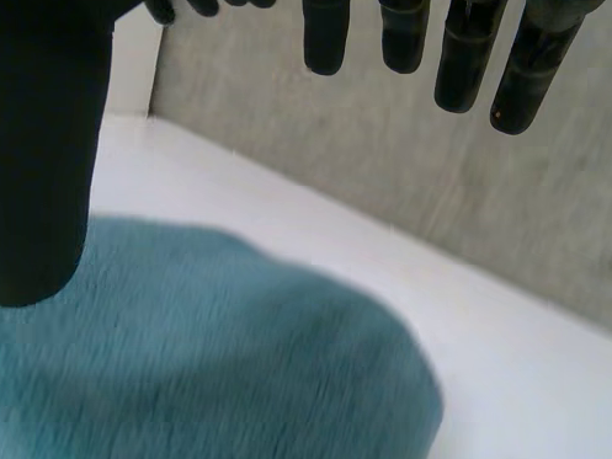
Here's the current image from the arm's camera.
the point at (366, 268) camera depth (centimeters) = 51
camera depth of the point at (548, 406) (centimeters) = 36
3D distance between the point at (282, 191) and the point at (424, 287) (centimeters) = 27
